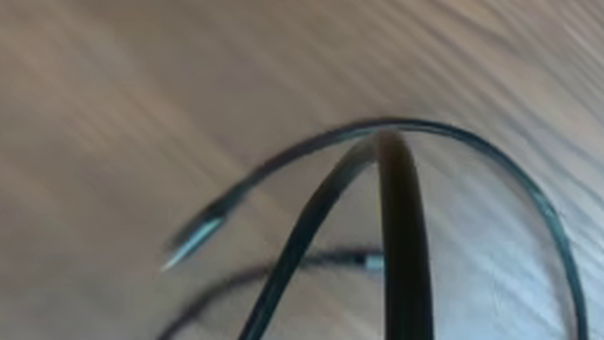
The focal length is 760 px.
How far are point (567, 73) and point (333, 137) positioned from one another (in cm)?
10.9

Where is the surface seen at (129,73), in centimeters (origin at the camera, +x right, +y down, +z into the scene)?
(-7.4, -4.2, 35.4)

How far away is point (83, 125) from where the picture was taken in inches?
13.97

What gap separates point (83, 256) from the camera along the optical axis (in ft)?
1.154

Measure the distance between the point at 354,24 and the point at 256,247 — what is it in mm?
108

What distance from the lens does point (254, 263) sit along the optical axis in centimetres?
34.4

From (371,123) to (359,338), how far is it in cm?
9.6

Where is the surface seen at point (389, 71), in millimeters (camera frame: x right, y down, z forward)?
(40, -44, 342)

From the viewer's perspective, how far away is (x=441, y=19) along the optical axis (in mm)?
341

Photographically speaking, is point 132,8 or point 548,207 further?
point 132,8

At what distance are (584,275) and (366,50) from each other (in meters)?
0.141

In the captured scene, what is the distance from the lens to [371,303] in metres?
0.337

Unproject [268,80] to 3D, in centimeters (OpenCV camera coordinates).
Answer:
(-1.4, -3.9, 34.7)

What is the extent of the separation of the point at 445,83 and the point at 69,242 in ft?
0.595

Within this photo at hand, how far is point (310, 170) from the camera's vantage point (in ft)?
1.126

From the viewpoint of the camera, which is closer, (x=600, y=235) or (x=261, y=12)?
(x=600, y=235)

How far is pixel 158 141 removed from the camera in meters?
0.351

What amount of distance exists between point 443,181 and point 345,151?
46 millimetres

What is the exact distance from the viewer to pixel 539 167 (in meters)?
0.333

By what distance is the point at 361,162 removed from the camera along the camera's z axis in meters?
0.336
